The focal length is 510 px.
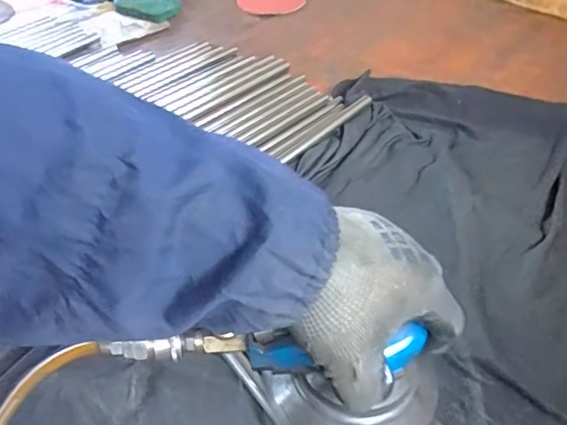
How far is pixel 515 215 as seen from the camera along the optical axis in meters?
0.500

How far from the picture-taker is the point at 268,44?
771 millimetres

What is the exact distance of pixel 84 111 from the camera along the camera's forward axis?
207mm

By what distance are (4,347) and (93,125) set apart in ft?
0.868

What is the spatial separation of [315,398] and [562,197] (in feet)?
1.147

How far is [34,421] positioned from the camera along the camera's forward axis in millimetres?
346

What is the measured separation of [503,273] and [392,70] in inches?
15.16

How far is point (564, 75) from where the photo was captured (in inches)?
27.81

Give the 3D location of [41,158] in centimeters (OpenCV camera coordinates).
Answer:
(-9.7, -2.1, 20.4)

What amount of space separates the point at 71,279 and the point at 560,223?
0.442m

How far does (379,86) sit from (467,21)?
0.835 ft

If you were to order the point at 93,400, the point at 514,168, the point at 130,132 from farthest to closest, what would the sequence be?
the point at 514,168 → the point at 93,400 → the point at 130,132

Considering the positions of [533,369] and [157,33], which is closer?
[533,369]

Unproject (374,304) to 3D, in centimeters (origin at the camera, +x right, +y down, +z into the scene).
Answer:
(4.4, 4.4, 24.5)

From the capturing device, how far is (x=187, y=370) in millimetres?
381

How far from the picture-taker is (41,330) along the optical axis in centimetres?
25.0

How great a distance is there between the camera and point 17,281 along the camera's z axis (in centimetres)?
23.4

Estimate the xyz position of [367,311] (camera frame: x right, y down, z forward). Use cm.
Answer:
(4.0, 4.7, 24.4)

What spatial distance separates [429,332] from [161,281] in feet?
0.511

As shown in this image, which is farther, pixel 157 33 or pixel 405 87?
pixel 157 33

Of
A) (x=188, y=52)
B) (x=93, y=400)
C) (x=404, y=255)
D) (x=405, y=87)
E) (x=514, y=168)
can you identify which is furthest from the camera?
(x=188, y=52)

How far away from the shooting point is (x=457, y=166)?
1.802ft

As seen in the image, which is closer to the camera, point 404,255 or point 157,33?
point 404,255
